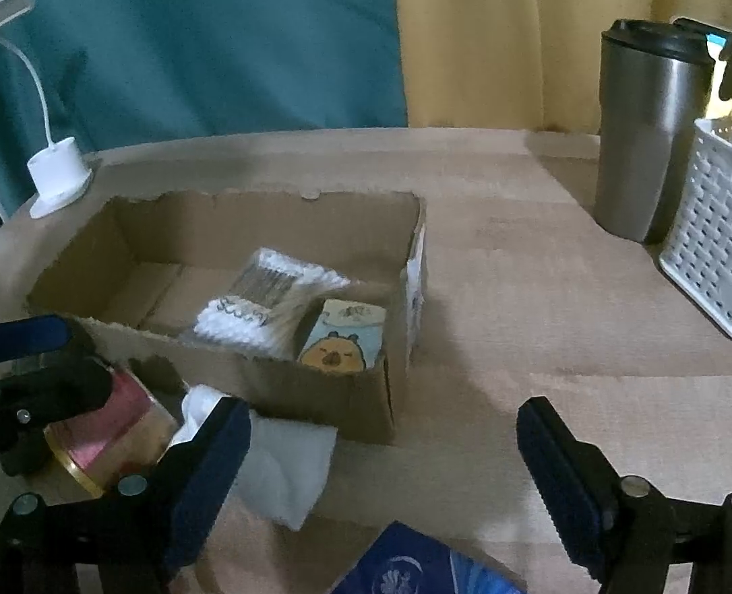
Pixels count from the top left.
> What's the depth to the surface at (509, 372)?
0.217 metres.
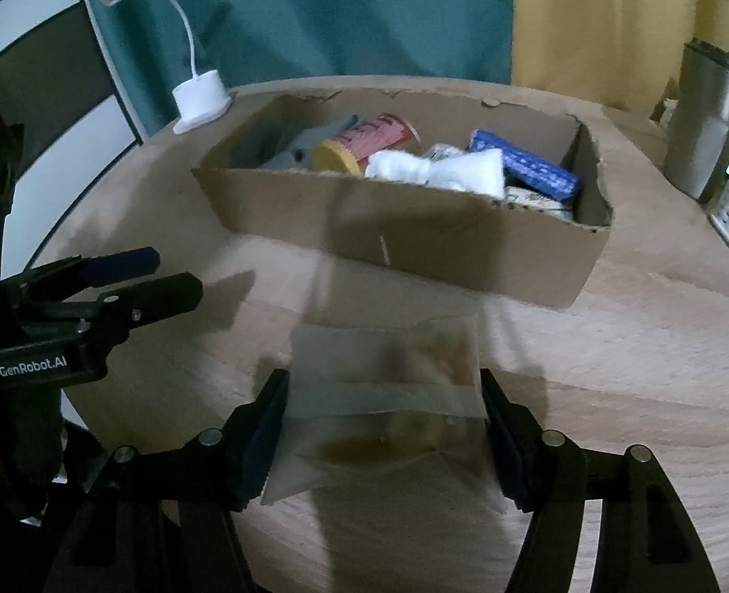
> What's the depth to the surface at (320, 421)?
0.097 metres.
